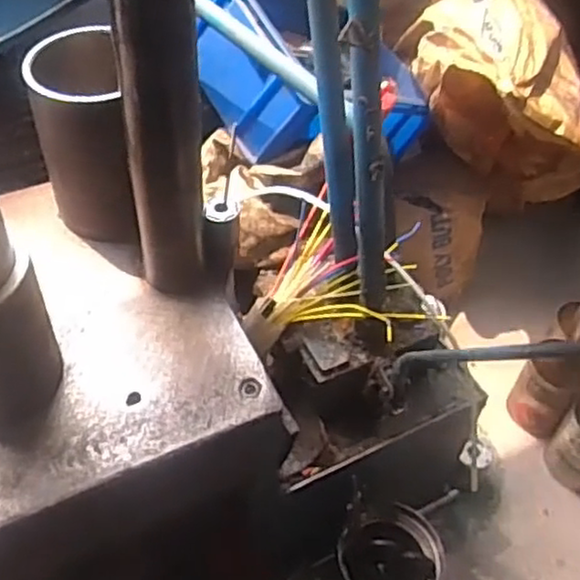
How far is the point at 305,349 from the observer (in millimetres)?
764

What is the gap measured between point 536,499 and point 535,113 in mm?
551

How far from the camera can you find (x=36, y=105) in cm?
62.9

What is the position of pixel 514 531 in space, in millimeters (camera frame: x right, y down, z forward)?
(316, 338, 1043)

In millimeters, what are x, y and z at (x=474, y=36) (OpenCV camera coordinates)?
(275, -379, 1010)

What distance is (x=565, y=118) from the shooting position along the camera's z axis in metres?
1.016

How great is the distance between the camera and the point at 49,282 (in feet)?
2.247

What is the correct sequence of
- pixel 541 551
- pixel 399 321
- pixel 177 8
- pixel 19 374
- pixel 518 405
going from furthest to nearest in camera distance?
pixel 518 405 → pixel 541 551 → pixel 399 321 → pixel 19 374 → pixel 177 8

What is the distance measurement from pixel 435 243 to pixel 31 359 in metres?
0.790

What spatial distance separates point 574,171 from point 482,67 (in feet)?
0.760

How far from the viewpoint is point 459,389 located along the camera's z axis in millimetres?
867

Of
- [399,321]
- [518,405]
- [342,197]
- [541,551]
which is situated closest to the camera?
[342,197]

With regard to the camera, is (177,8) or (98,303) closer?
(177,8)

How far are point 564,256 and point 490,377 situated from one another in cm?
43.3

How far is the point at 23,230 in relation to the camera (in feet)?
2.382

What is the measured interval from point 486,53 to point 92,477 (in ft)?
2.590

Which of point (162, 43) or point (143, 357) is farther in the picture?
point (143, 357)

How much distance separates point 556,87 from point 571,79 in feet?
0.157

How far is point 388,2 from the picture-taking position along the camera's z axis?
1.338 metres

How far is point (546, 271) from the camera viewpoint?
1.526 metres

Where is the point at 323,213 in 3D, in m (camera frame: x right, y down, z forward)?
(0.037, -0.088, 0.777)

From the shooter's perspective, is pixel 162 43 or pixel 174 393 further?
pixel 174 393

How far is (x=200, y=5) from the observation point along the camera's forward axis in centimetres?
79.2
